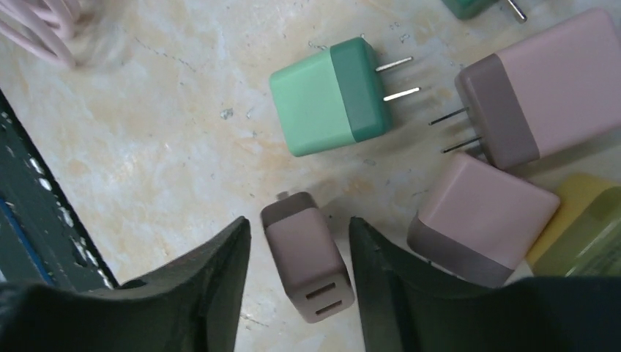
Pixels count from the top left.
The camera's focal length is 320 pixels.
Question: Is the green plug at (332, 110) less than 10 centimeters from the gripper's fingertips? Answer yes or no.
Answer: Yes

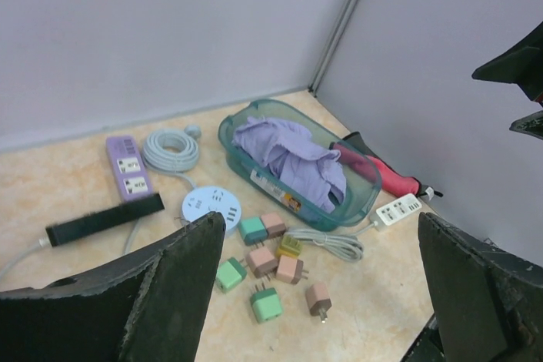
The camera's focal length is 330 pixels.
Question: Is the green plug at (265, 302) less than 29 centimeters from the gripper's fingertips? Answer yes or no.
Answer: No

